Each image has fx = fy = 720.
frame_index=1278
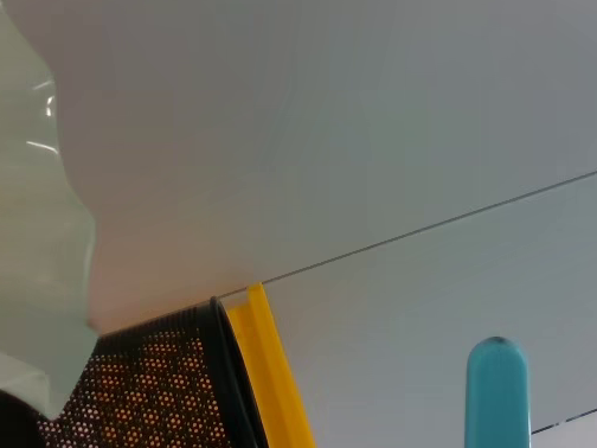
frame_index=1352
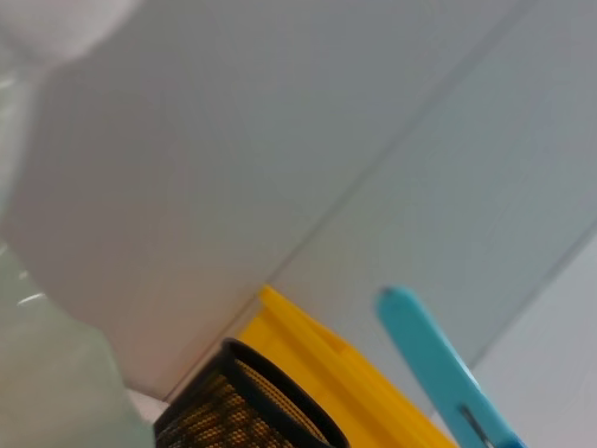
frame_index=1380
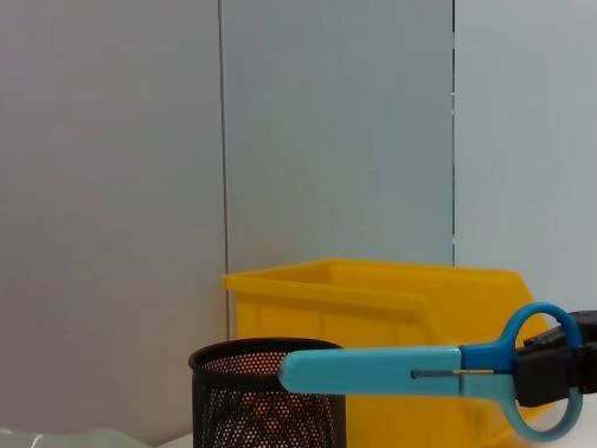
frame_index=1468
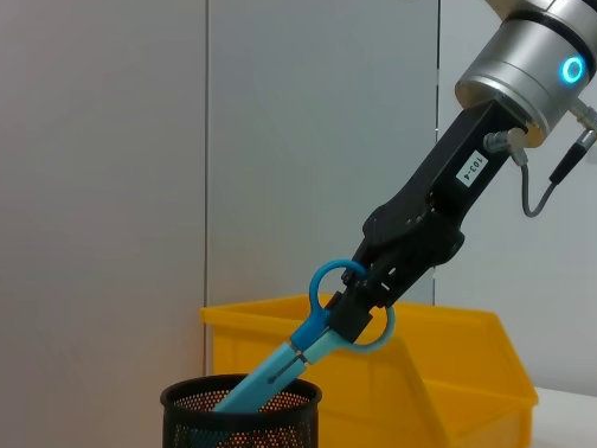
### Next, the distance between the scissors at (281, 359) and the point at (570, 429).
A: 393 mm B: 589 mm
A

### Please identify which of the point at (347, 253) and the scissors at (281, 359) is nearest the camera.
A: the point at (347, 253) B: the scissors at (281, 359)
B

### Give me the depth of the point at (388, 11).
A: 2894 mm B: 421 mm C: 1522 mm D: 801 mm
D

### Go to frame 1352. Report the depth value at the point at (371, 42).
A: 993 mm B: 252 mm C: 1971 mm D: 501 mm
D

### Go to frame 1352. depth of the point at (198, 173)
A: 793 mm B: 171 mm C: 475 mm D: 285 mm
C

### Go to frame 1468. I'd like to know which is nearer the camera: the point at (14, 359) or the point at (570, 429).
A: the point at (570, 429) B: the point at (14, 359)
B

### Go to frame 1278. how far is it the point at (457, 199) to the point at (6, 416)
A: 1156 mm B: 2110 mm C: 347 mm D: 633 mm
C

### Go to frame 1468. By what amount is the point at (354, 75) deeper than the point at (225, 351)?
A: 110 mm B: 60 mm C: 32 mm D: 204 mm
D

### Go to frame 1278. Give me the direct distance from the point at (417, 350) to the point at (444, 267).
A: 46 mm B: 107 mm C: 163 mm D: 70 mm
B

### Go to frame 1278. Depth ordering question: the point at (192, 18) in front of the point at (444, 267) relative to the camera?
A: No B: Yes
B

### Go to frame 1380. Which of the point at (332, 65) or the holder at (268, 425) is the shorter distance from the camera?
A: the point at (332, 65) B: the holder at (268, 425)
B

